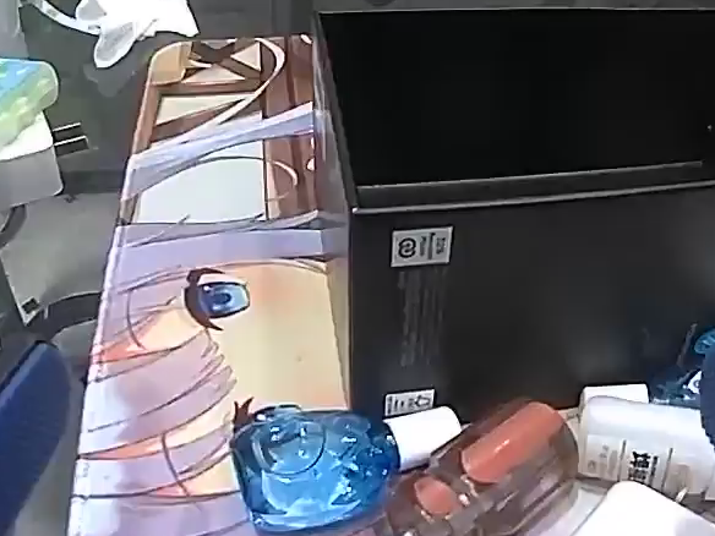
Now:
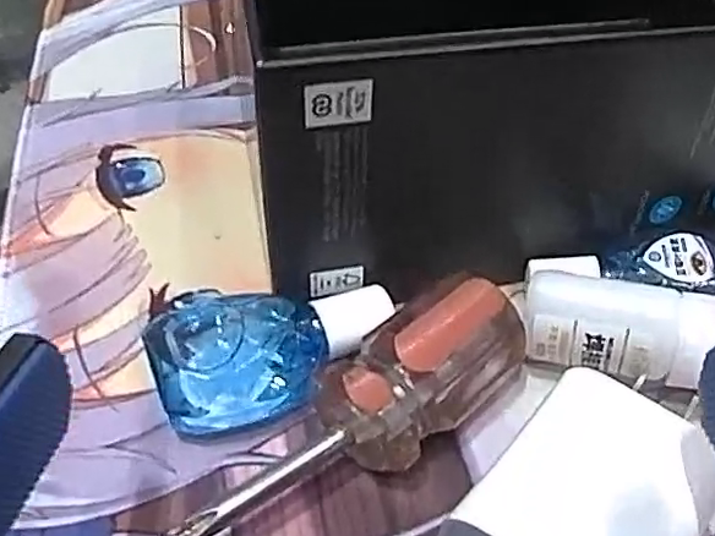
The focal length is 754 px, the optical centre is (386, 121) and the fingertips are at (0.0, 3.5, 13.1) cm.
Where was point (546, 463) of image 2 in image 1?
out of view
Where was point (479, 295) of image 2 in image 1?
[538, 418]
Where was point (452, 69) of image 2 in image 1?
[522, 217]
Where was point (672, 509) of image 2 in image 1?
out of view
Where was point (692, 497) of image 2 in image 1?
out of view
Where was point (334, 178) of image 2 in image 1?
[413, 311]
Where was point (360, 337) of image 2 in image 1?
[429, 452]
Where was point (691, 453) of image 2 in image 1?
out of view
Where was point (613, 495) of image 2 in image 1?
out of view
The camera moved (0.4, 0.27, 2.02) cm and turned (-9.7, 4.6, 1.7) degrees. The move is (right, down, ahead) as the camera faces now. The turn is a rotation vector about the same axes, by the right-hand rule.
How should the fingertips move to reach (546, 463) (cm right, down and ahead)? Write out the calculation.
Match in image 1: out of view, so can't triangulate
Depth by eye ~ 12.2 cm
Right of the camera ~ 2.8 cm
Down from the camera ~ 6.1 cm
Offset = (right, down, depth) - fingertips = (2.8, 6.1, 12.2) - (0.0, 3.5, 13.1) = (2.8, 2.6, -0.9) cm
Would closing now pinch that exact spot? no
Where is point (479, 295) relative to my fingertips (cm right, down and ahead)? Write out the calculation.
Match in image 1: (538, 418)
Lens distortion: too large to triangulate
Depth by eye ~ 15.4 cm
Right of the camera = (x - centre x) * depth / focal length = (479 - 386) * 15.4 / 754 = 1.9 cm
Down from the camera = (y - centre y) * depth / focal length = (295 - 121) * 15.4 / 754 = 3.6 cm
Offset = (right, down, depth) - fingertips = (1.9, 3.6, 15.4) - (0.0, 3.5, 13.1) = (1.9, 0.1, 2.3) cm
Would closing now pinch that exact spot? no
